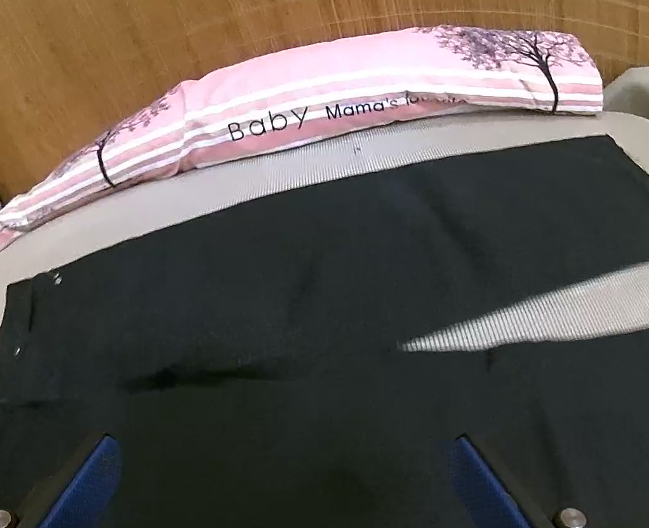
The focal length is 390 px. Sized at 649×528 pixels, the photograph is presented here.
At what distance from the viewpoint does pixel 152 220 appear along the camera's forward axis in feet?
1.381

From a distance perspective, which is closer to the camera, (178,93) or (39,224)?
(178,93)

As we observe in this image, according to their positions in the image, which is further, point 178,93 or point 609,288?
point 178,93

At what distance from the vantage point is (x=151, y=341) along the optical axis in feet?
0.923

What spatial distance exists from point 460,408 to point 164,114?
45.4cm

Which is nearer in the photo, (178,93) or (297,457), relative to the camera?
(297,457)

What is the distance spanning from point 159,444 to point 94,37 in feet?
2.020

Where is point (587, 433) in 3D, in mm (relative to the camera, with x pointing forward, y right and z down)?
(174, 155, 89)

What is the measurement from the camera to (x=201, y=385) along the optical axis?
0.246 m

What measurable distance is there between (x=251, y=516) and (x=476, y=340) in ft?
0.567

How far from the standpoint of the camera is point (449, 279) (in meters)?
0.274

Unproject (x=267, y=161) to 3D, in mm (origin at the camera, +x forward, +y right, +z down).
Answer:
(448, -64, -120)

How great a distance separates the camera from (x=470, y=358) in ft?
0.744

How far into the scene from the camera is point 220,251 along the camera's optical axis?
0.347m

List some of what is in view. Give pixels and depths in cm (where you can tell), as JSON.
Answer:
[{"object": "beige mattress", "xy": [636, 297]}, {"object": "pink striped pillow", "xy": [351, 101], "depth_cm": 41.1}]

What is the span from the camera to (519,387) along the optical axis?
0.206 meters

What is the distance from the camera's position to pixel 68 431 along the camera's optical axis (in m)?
0.235

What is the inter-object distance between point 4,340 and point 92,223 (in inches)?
7.84
